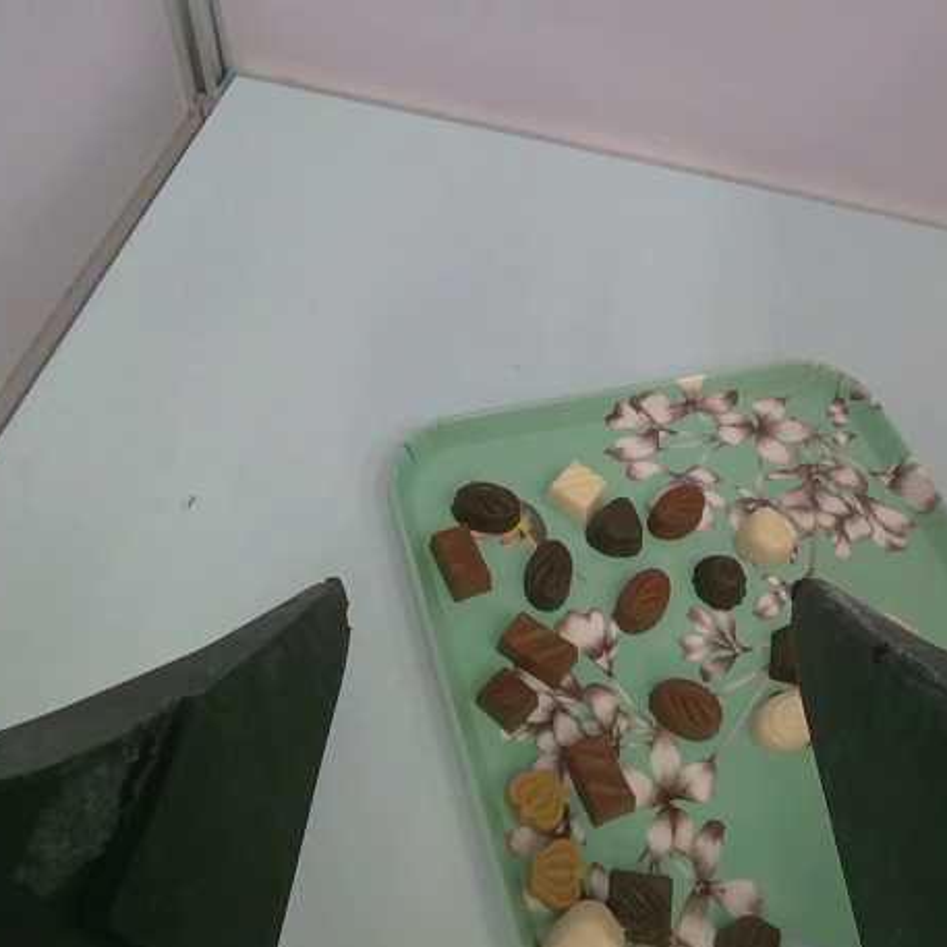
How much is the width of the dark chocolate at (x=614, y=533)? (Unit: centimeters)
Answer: roughly 2.8 cm
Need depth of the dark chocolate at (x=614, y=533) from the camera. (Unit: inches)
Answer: Estimated at 16.6 in.
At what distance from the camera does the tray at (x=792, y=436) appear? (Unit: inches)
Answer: Maybe 19.6 in.
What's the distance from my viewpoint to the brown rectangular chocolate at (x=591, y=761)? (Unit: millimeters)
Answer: It's roughly 355 mm from the lens.
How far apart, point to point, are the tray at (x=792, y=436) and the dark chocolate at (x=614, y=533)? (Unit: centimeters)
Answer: Estimated: 14.8 cm.
